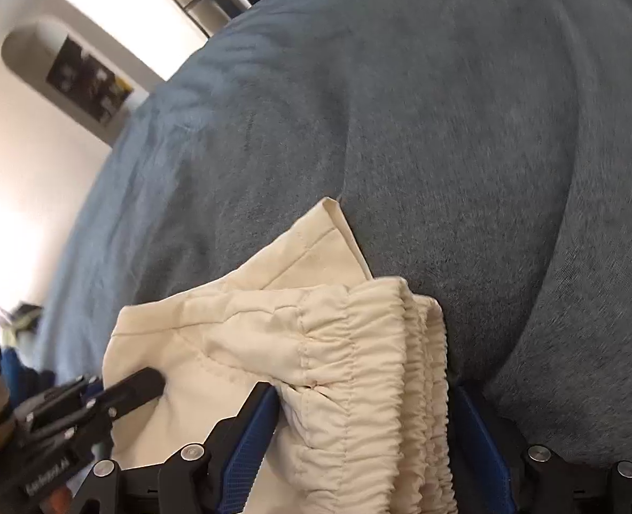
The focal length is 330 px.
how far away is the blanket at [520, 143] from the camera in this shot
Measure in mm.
96
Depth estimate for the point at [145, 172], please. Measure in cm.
41.7
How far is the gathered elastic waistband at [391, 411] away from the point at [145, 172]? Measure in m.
0.463
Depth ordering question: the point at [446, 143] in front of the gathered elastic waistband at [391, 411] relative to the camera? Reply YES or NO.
NO
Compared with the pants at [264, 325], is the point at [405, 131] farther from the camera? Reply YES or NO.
YES
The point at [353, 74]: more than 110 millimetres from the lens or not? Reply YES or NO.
YES
